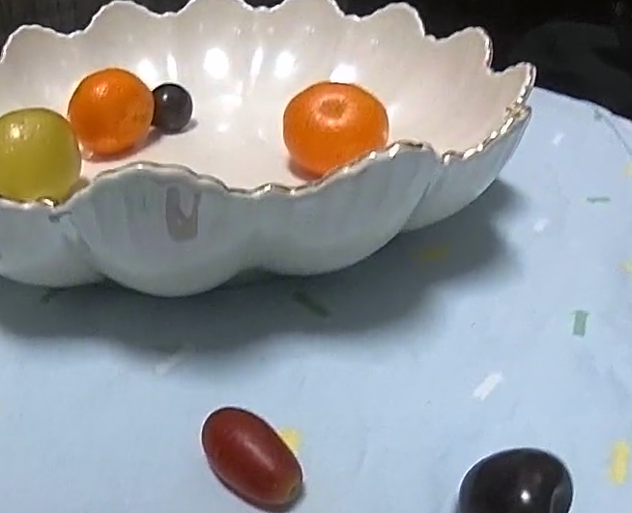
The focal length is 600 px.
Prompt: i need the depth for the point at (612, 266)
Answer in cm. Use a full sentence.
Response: From where the picture was taken, the point at (612, 266) is about 23.6 centimetres away.

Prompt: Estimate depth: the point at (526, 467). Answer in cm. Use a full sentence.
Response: The z-distance from the camera to the point at (526, 467) is 12.5 centimetres.

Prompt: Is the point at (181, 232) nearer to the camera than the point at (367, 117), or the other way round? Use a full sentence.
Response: Of the point at (367, 117) and the point at (181, 232), the lower depth value goes to the point at (181, 232).

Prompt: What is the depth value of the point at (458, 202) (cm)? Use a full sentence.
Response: The point at (458, 202) appears at a camera distance of 20.5 centimetres.

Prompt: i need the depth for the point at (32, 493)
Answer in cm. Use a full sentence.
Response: The camera sees the point at (32, 493) at a depth of 13.5 centimetres.

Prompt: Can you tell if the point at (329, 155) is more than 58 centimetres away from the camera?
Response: No

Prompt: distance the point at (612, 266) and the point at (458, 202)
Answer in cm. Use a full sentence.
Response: Going straight from the point at (612, 266) to the point at (458, 202) covers 8.5 centimetres.

